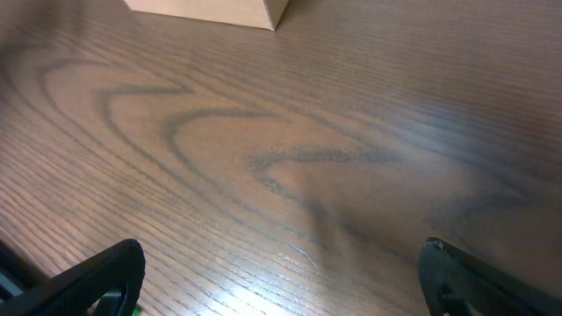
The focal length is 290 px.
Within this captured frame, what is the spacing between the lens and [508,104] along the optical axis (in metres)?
0.203

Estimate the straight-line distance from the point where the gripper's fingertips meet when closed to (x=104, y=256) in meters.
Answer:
0.051

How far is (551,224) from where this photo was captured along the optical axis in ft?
0.568

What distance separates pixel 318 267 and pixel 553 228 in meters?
0.145

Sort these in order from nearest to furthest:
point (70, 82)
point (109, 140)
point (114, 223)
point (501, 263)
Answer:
point (501, 263) < point (114, 223) < point (109, 140) < point (70, 82)

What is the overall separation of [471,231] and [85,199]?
1.006 feet

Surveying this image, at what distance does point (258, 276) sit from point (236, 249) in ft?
0.083

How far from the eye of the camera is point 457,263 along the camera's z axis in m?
0.075

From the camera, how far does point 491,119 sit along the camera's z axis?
0.202 metres

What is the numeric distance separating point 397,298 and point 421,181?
0.258 ft

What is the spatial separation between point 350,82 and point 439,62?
0.071 m

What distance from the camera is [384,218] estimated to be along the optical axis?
7.69 inches

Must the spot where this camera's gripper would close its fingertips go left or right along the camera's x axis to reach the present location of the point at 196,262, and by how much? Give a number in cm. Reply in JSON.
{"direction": "left", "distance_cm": 6.1}

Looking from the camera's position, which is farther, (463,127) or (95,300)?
(463,127)

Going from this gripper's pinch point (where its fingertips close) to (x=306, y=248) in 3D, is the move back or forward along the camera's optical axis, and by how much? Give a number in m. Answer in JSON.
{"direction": "forward", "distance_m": 0.105}

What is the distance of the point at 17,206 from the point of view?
269 millimetres

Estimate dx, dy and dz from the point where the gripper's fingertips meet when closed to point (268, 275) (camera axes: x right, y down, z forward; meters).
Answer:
(-0.007, 0.048, 0.104)

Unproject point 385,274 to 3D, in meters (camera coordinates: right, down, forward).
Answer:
(0.069, 0.076, 0.183)

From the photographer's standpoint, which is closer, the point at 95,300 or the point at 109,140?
the point at 95,300

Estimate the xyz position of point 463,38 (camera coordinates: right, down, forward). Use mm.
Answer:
(150, -96, 229)

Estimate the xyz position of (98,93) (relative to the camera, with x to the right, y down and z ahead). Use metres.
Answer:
(-0.189, -0.067, 0.298)

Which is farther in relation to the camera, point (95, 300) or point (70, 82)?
point (70, 82)

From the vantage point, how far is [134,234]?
9.12 inches

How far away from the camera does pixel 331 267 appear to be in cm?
19.2

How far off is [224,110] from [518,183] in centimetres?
22.5

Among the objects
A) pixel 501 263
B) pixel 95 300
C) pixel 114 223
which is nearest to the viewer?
pixel 95 300

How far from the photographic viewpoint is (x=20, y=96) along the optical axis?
324 millimetres
